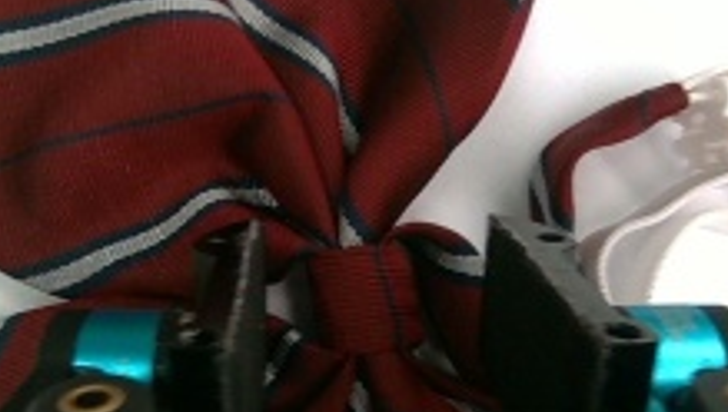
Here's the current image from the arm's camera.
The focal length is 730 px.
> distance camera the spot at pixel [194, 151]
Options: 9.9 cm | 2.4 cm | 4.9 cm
9.9 cm
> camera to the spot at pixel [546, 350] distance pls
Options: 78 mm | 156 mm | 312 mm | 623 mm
78 mm
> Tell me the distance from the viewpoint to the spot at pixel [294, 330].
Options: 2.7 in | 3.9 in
3.9 in
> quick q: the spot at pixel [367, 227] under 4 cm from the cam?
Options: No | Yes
No
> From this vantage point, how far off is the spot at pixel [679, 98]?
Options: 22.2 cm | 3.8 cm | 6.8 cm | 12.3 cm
12.3 cm
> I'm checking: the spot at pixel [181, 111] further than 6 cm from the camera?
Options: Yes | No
Yes
